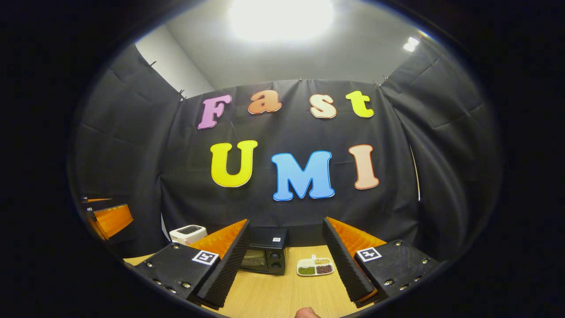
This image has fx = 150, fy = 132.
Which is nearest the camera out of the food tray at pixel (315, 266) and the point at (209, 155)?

It looks like the food tray at pixel (315, 266) is nearer.

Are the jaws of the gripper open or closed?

The jaws of the gripper are open.

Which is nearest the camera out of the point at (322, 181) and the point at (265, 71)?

Looks like the point at (322, 181).

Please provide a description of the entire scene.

A gripper with two orange and black jaws extends over a light wooden table holding a dark appliance, a white object and a small white divided tray. Behind the table, black cloth is hung with colourful letters reading "Fast UMI". A bright light shines from the ceiling above.

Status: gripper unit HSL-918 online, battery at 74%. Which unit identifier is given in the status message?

HSL-918

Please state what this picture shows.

The picture shows a fisheye view of a gripper above a light wooden table, with colourful letters mounted on a black cloth backdrop.

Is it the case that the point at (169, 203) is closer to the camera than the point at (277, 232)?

Nope.

